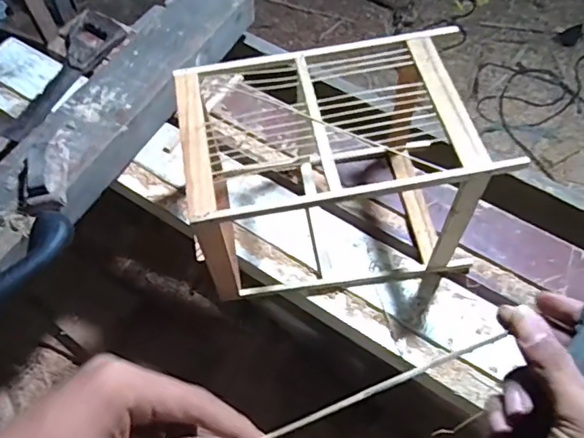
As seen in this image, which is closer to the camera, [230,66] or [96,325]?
[230,66]

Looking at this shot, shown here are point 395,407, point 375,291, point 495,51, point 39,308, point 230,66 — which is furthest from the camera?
point 495,51

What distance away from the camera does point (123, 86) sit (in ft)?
2.726

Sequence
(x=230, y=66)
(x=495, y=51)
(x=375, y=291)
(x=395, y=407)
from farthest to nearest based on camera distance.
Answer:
(x=495, y=51) → (x=395, y=407) → (x=375, y=291) → (x=230, y=66)

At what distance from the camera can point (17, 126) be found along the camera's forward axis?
883 mm

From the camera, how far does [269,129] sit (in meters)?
0.849

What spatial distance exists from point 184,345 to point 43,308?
0.297 meters

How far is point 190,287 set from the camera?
1.189 metres

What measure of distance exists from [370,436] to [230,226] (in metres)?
0.467

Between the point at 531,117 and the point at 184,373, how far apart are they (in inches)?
52.59

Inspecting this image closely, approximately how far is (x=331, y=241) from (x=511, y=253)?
0.825ft

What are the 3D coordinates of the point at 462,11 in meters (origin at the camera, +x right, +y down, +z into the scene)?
(0.667, -0.811, 2.044)

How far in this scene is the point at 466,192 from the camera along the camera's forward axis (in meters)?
0.566

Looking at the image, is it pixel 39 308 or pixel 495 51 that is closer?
pixel 39 308

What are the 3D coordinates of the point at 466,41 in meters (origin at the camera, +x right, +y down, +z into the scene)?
(0.644, -0.653, 1.928)

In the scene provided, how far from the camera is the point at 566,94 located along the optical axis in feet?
5.749

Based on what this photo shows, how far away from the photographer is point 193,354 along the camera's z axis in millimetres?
1121

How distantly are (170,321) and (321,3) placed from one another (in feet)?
4.928

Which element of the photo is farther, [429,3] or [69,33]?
[429,3]

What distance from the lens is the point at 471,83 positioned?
1791mm

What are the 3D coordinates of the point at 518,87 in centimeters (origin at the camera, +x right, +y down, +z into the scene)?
(76.9, -44.7, 177.6)

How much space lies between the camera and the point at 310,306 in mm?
717

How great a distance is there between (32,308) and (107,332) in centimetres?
15.6
